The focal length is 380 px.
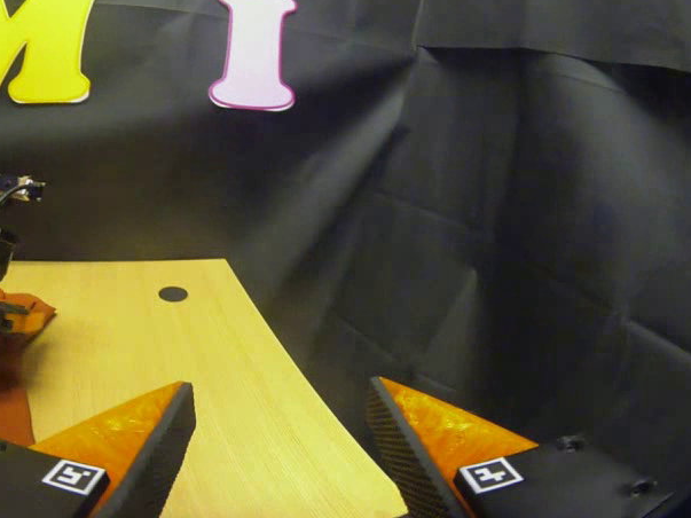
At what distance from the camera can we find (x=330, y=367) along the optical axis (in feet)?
3.295

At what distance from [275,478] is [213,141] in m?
0.687

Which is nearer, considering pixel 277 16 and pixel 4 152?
pixel 4 152

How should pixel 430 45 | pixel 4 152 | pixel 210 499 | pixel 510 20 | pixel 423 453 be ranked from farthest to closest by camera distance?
pixel 430 45 > pixel 510 20 > pixel 4 152 > pixel 210 499 > pixel 423 453

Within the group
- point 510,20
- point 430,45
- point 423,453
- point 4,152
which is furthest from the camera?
point 430,45

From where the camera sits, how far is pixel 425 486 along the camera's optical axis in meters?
0.084

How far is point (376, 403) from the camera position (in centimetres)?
14.0

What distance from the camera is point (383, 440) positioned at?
0.128m

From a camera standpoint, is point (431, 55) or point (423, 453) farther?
point (431, 55)

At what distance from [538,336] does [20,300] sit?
0.950 m

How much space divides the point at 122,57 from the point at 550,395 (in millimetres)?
1105

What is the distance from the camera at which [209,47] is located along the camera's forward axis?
1.909 feet

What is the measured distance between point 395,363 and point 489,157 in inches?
22.22

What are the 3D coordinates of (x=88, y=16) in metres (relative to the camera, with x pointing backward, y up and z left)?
(-0.415, 0.514, 0.464)

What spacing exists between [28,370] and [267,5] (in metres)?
0.894

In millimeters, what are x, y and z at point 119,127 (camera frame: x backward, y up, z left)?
(-559, 279, 423)

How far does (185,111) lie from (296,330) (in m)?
0.732

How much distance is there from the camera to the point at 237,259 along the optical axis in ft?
2.806

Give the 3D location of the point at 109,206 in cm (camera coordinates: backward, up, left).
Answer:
(-62.9, 11.3, 47.7)

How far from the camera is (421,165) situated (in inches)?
32.16

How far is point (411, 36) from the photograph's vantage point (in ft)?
2.631

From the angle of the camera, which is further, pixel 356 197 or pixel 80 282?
pixel 356 197

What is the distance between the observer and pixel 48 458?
60 mm
